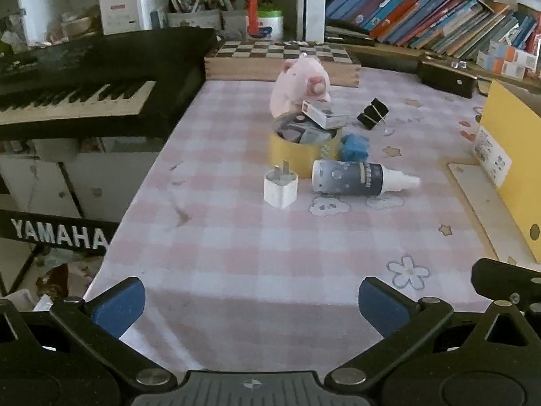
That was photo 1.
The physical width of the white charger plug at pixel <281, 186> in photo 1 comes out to 1.6 in.
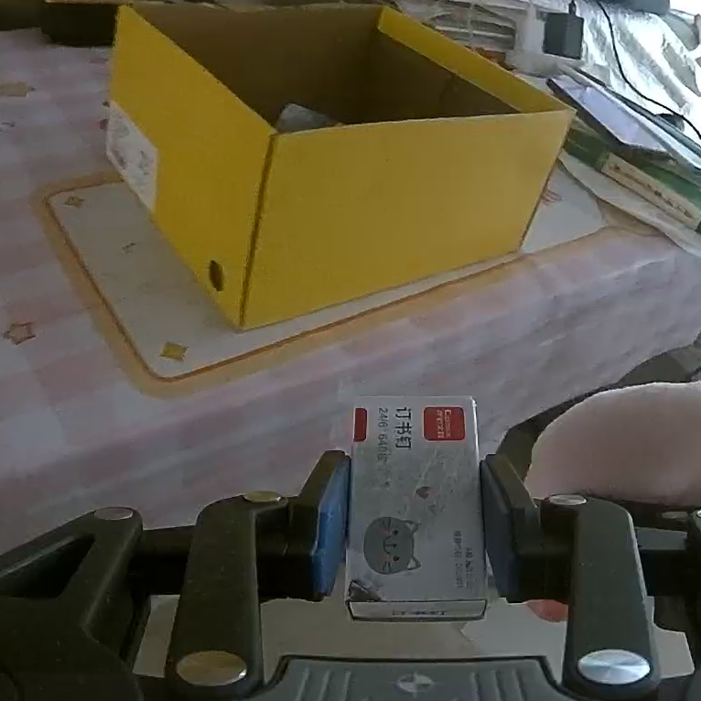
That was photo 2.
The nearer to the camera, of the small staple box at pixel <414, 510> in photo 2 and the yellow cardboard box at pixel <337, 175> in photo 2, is the small staple box.
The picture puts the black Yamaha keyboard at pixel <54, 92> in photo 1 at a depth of 22.7 in.
